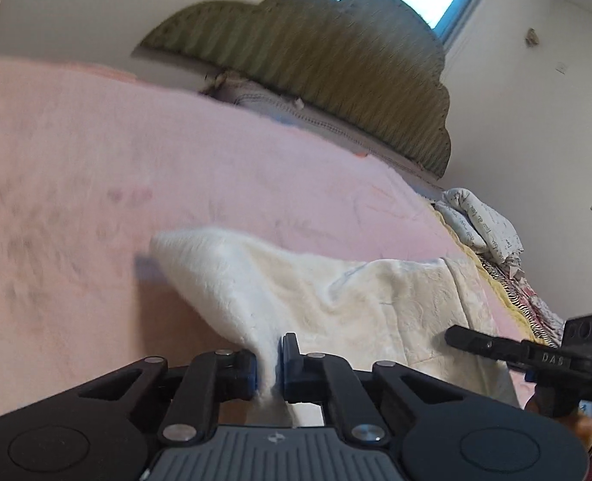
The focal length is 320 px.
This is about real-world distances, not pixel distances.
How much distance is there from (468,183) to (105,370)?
7.884 ft

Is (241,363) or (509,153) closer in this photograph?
(241,363)

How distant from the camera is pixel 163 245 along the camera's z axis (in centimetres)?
19.6

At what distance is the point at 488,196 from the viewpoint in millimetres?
1924

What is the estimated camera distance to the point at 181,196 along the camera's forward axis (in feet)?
1.084

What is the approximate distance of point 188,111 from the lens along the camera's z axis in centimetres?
53.1

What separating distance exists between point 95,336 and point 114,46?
1346mm

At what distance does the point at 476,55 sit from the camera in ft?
5.258

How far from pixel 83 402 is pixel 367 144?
1.728 m

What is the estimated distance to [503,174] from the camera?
72.56 inches

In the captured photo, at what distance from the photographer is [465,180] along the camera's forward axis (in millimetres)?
2089

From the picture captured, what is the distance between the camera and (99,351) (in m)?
0.148

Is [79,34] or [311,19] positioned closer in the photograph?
[79,34]

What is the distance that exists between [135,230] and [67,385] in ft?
0.507

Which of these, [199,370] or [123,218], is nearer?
[199,370]

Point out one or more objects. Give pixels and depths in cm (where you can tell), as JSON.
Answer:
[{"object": "cream pants", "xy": [348, 302]}, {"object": "pink bed cover", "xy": [63, 169], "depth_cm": 25.3}, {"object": "green padded headboard", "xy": [322, 61], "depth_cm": 136.6}]

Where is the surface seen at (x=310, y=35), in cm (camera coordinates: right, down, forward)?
(8.2, -93.8, 125.7)

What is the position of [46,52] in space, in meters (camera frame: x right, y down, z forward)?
(-0.995, -0.807, 0.850)
